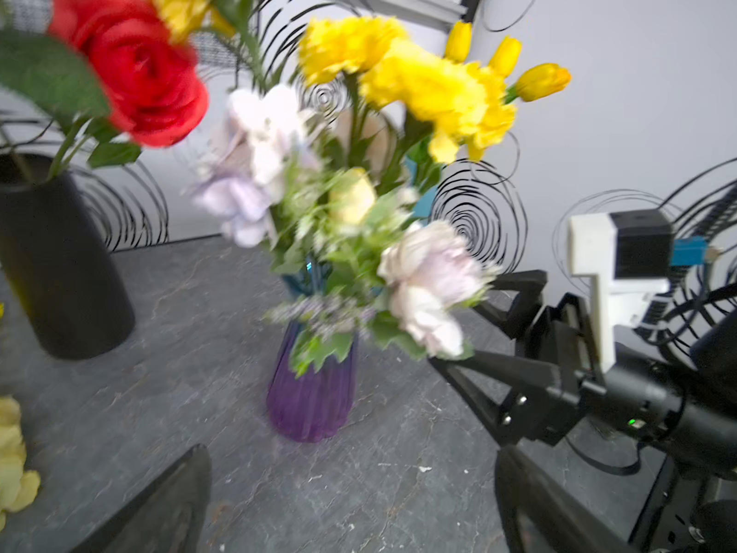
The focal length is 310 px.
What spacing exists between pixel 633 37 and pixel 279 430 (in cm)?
75.9

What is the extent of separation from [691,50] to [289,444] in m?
0.75

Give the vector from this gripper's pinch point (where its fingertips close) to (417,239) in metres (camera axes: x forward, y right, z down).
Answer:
(0.056, 0.027, -0.068)

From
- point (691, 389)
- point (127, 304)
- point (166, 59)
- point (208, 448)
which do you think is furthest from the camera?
point (127, 304)

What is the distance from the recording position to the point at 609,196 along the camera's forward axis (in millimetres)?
576

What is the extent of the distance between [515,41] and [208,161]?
0.44m

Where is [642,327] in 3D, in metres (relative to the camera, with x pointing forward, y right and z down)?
(0.210, 0.178, 0.031)

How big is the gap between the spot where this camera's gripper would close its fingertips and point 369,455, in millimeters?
322

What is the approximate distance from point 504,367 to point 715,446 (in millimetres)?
138

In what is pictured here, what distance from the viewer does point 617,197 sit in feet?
1.86

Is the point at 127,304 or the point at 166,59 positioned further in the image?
the point at 127,304

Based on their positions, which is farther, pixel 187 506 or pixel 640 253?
pixel 640 253

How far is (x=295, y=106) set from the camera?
0.557 feet

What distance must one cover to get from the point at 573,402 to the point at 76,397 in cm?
48.1

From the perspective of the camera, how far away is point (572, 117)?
594mm

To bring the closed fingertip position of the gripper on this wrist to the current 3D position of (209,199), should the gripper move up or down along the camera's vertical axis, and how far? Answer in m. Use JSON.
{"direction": "up", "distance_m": 0.087}

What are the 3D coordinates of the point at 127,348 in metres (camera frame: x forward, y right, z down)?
(0.392, -0.319, 0.089)

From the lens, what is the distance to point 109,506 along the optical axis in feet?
0.91

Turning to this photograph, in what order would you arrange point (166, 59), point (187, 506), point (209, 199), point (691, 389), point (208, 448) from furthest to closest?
point (208, 448), point (691, 389), point (166, 59), point (209, 199), point (187, 506)

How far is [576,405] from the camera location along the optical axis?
0.604 ft

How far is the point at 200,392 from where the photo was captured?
1.234ft

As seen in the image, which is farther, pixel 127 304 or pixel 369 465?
pixel 127 304

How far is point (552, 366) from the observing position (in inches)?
7.79

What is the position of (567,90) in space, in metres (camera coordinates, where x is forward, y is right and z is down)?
(0.592, 0.365, -0.322)

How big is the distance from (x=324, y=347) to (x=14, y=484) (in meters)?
0.34

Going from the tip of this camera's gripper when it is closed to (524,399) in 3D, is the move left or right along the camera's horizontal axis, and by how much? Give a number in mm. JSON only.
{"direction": "right", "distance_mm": 103}

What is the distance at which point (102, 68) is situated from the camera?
0.16 m
